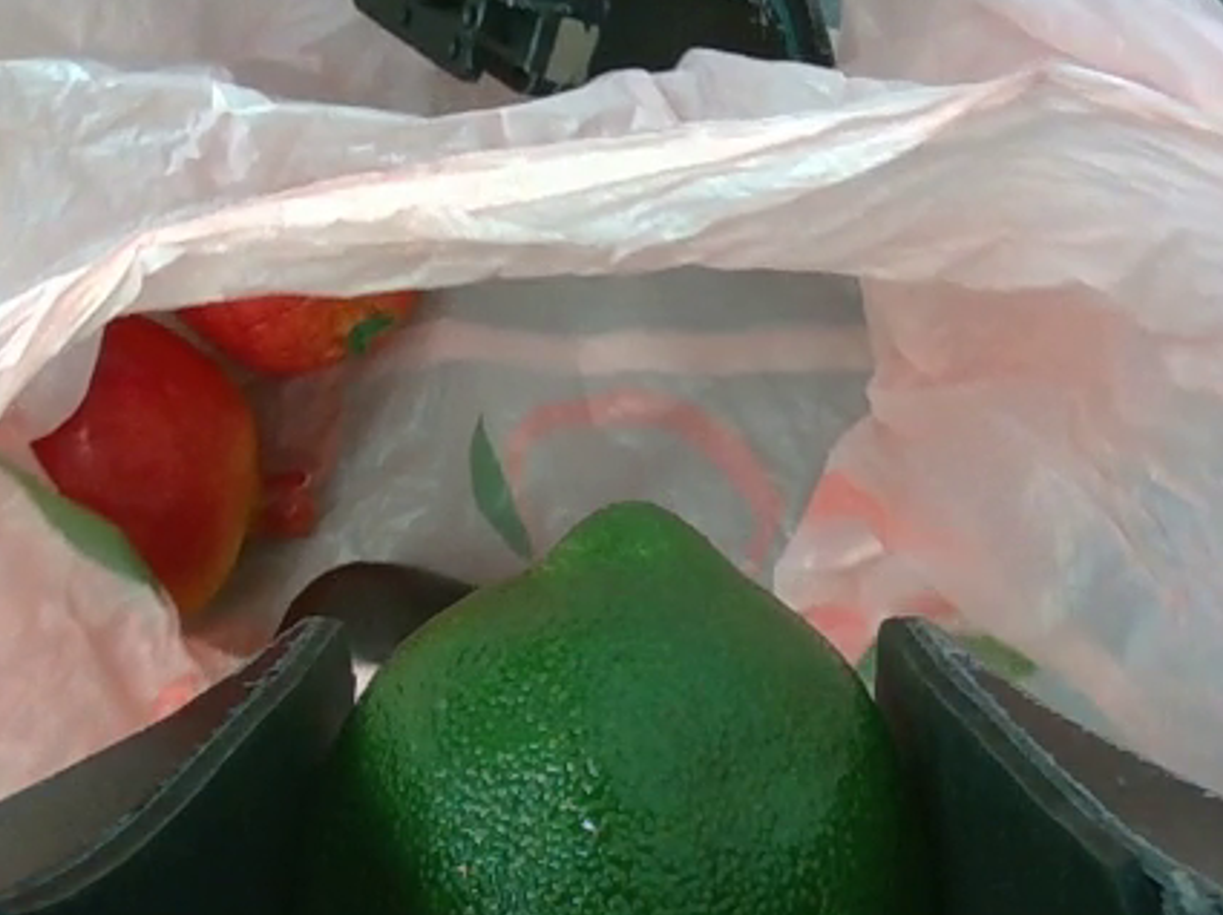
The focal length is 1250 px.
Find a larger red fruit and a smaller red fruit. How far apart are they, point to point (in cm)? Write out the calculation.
Larger red fruit: pixel (148, 456), depth: about 25.6 cm
Smaller red fruit: pixel (274, 332), depth: about 28.6 cm
Gap across the image: about 3.5 cm
Depth gap = 28.6 - 25.6 = 3.0 cm
Straight-line distance = sqrt(gap across the image^2 + depth gap^2) = sqrt(3.5^2 + 3.0^2) = 4.6 cm
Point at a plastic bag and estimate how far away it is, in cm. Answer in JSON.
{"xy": [122, 145], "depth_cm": 17.1}
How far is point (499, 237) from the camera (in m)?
0.159
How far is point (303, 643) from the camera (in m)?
0.132
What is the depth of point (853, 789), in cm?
11.1
